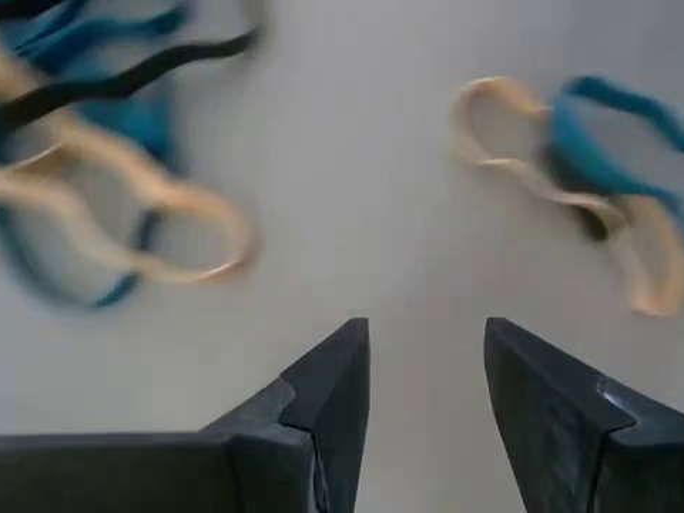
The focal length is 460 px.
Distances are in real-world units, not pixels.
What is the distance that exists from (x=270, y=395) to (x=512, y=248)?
194 millimetres

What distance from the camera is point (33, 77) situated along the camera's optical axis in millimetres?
231

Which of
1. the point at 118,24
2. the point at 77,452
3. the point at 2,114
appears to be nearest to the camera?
the point at 77,452

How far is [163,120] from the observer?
0.777 ft

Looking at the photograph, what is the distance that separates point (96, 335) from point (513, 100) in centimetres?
24.5

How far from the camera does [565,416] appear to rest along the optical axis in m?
0.065

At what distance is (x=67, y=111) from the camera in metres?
0.225

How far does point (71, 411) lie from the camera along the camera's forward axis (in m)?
0.234

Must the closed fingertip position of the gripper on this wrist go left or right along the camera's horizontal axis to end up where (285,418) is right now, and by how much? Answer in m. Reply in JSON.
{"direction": "left", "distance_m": 0.028}

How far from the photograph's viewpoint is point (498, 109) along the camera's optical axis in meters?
0.240

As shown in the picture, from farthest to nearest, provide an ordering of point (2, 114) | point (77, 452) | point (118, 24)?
point (118, 24), point (2, 114), point (77, 452)

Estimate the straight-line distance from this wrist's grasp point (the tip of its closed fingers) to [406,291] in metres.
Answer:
0.127

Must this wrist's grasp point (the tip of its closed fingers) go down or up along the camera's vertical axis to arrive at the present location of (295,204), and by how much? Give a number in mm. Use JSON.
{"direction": "up", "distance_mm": 47}

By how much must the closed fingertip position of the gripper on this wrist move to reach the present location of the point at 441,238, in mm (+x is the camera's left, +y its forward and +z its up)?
(-31, 128, 29)

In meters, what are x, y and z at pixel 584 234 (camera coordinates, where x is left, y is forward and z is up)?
(-0.129, 0.233, 0.012)

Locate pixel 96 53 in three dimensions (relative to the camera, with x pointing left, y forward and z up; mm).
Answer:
(122, 241, 101)

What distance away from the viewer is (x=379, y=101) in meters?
0.242

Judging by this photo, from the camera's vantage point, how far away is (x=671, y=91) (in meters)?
0.238

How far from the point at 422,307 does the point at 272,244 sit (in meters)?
0.082

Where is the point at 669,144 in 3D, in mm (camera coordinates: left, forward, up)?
(-179, 235, 61)

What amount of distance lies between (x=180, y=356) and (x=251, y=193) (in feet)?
0.291

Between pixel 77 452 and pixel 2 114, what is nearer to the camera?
pixel 77 452

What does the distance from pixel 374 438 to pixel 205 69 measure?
0.680ft

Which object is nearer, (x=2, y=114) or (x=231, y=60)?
(x=2, y=114)

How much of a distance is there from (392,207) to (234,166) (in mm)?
83

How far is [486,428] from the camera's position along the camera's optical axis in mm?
228

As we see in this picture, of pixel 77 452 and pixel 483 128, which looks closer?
pixel 77 452
